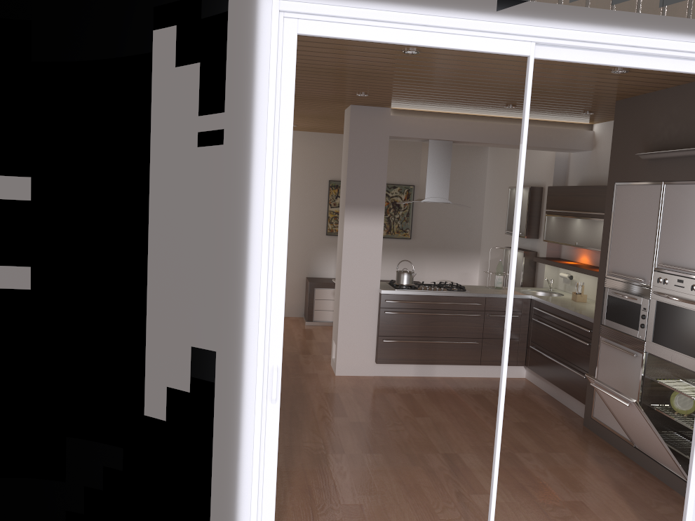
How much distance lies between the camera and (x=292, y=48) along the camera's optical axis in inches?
102

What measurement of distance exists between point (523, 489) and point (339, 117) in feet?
14.8

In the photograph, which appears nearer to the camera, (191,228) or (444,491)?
(191,228)

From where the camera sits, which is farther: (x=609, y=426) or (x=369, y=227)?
(x=369, y=227)

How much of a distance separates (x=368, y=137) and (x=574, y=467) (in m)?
3.46

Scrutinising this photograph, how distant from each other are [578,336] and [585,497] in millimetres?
1830

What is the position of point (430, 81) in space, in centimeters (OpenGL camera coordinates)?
(62, 133, -463)

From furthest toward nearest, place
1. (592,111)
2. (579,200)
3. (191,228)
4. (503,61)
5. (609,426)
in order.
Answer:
(579,200) → (592,111) → (609,426) → (503,61) → (191,228)

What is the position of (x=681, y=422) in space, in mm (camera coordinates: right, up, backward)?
(2256, -1095, -4207)

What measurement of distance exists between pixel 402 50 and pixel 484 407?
332cm

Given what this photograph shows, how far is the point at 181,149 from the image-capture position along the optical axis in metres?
2.54

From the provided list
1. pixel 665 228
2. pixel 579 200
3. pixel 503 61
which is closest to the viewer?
pixel 503 61

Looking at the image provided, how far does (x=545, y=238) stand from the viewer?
22.1ft

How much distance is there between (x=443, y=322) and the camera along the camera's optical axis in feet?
20.8

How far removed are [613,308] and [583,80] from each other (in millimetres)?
1798

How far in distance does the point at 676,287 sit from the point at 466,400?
87.9 inches

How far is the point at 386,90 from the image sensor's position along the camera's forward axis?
510 cm

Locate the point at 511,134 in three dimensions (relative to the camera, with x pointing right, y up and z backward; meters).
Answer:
(1.66, 1.27, -6.31)

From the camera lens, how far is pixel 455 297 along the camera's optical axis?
633 cm

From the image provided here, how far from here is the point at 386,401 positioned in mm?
5605

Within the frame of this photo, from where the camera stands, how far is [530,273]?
23.9 ft

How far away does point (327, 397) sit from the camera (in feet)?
18.4

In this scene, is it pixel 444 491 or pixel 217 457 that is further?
pixel 444 491
